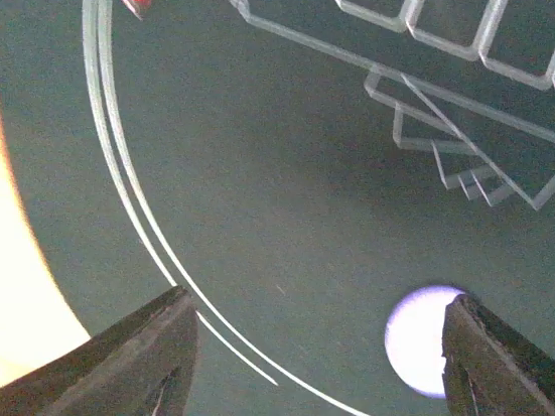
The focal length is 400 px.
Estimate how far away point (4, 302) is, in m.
0.177
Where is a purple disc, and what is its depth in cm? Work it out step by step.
Position in the image: (419, 348)
Opposite edges: (410, 387), (429, 286)
Size in the image = sqrt((429 - 410)^2 + (387 - 286)^2) = 103 px
Physical size: about 4.6 cm
Distance = focal length * physical size / size in the image = 400 * 4.6 / 103 = 17.9 cm
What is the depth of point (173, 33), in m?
0.177
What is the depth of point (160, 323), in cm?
7.6
